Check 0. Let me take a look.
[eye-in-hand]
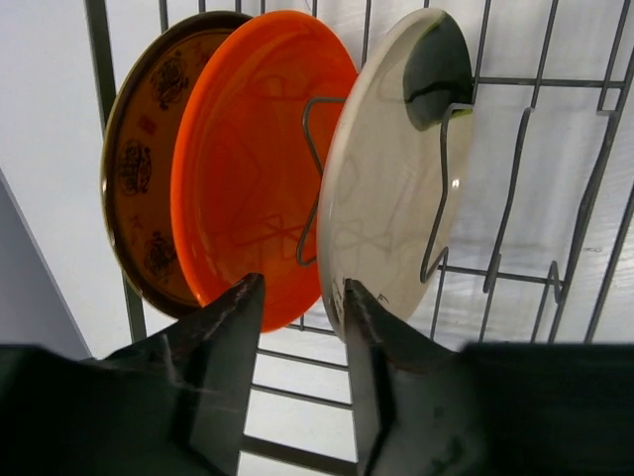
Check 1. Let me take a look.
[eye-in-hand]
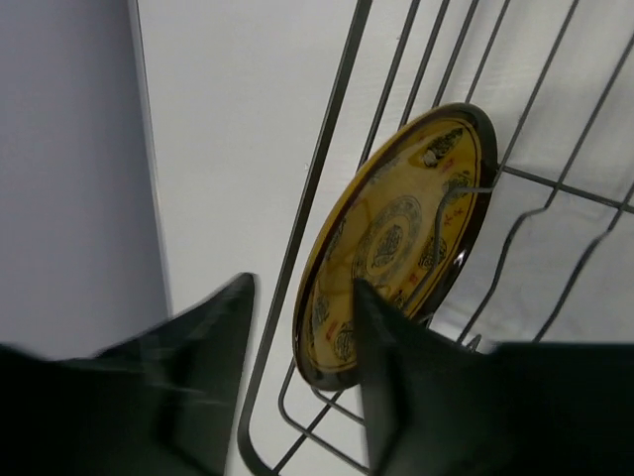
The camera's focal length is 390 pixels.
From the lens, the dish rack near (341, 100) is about 26.2 cm away.
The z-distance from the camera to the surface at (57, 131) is 32.3 cm.
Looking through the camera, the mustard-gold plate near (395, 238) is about 19.5 cm away.
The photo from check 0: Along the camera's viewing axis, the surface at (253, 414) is 35.0 cm out.
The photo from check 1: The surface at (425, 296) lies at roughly 24.4 cm from the camera.
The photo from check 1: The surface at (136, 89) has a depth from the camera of 37.0 cm.
